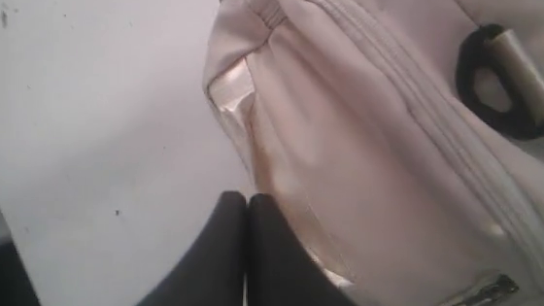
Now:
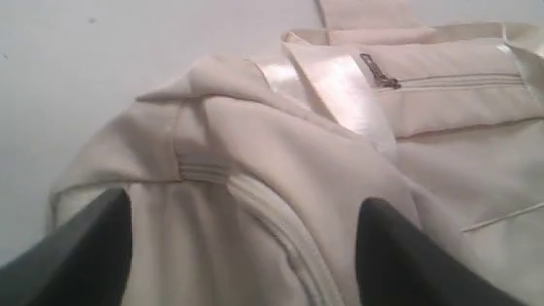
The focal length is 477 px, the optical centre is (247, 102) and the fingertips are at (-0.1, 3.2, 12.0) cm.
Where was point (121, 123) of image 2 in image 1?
[220, 21]
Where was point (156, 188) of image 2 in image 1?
[263, 48]
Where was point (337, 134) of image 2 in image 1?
out of view
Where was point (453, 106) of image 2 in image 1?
out of view
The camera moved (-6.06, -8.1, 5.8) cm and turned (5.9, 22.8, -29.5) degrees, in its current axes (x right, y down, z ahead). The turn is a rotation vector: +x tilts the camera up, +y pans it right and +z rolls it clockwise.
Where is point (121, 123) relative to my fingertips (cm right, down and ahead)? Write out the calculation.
Match in image 1: (220, 21)
Lens distortion: small
Corrected for the turn = (220, 21) rotated by (-5.9, -22.8, 29.5) degrees = (61, 11)
Disparity in y = 11 - 123 = -112 px
Pixels from centre = 11 - 102 = -91 px
Depth = (focal length * move down - pixels from centre * move ahead) / disparity = (477 * (-8.1) - (-91) * 5.8) / (-112) = (-3863.7 - (-527.8)) / (-112) = -3335.9 / (-112) = 29.8 cm
Right of the camera = (x - centre x) * depth / focal length = (121 - 247) * 29.8 / 477 = -7.9 cm
Down from the camera = (y - centre y) * depth / focal length = (123 - 102) * 29.8 / 477 = 1.3 cm
Offset = (right, down, depth) - fingertips = (-7.9, 1.3, 29.8) - (-0.1, 3.2, 12.0) = (-7.8, -1.9, 17.8) cm
If I closed now, would that point be between the fingertips? no
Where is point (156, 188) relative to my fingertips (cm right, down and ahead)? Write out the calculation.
Match in image 1: (263, 48)
Lens distortion: small
Corrected for the turn = (263, 48) rotated by (-5.9, -22.8, 29.5) degrees = (88, 60)
Disparity in y = 60 - 188 = -128 px
Pixels from centre = 60 - 102 = -42 px
Depth = (focal length * move down - pixels from centre * move ahead) / disparity = (477 * (-8.1) - (-42) * 5.8) / (-128) = (-3863.7 - (-243.6)) / (-128) = -3620.1 / (-128) = 28.3 cm
Right of the camera = (x - centre x) * depth / focal length = (156 - 247) * 28.3 / 477 = -5.4 cm
Down from the camera = (y - centre y) * depth / focal length = (188 - 102) * 28.3 / 477 = 5.1 cm
Offset = (right, down, depth) - fingertips = (-5.4, 5.1, 28.3) - (-0.1, 3.2, 12.0) = (-5.3, 1.9, 16.3) cm
If I closed now, would that point be between the fingertips? no
